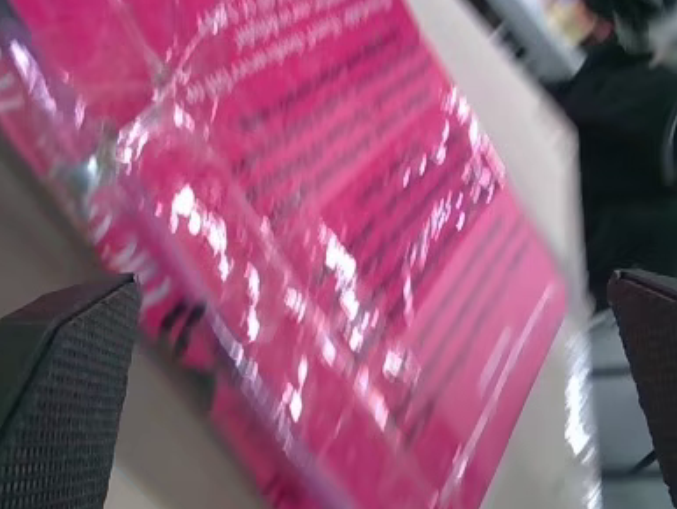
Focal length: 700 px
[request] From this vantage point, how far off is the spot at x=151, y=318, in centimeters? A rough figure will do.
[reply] I'd say 16 centimeters.
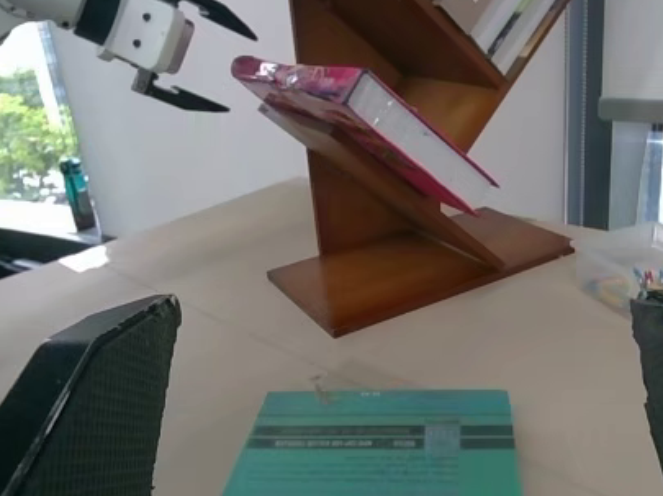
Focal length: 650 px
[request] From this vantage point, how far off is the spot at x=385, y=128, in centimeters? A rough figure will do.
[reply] I'd say 45 centimeters.
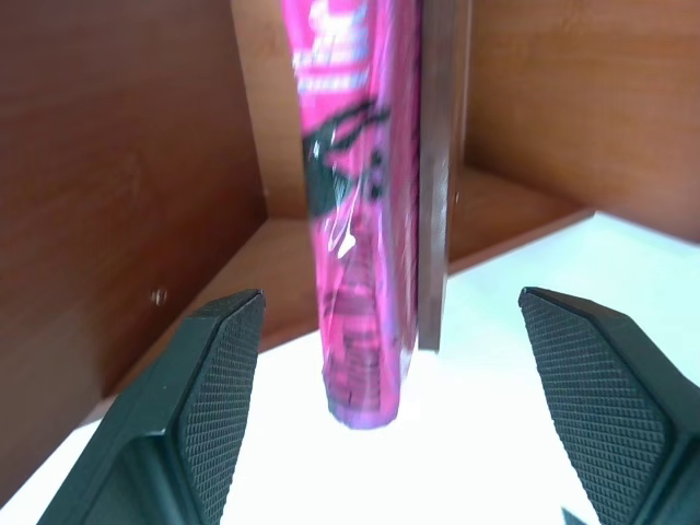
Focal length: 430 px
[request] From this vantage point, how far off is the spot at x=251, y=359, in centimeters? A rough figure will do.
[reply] I'd say 9 centimeters.
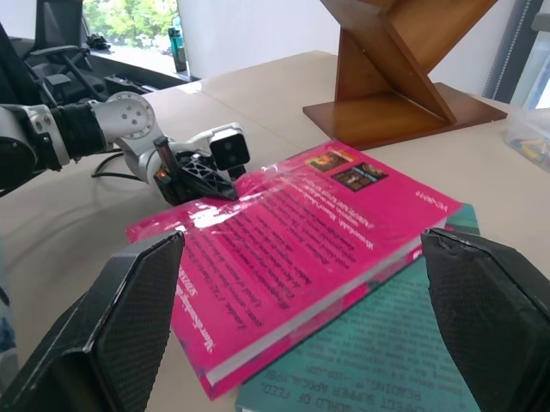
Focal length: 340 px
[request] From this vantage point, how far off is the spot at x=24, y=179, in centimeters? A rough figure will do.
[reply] I'd say 32 centimeters.
